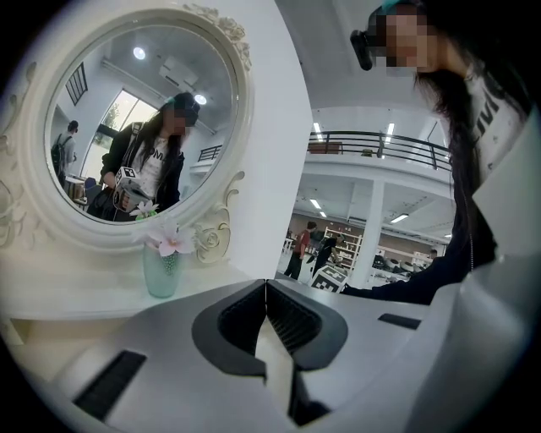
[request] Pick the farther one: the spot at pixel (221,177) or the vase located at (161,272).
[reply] The spot at pixel (221,177).
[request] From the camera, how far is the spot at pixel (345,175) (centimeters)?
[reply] 227.0 cm.
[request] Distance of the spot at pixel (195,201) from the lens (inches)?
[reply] 11.4 in.
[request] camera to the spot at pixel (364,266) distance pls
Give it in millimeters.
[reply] 1844 mm.
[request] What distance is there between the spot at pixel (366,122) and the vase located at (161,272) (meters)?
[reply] 4.558 m.
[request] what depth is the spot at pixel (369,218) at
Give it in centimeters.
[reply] 192.6 cm.
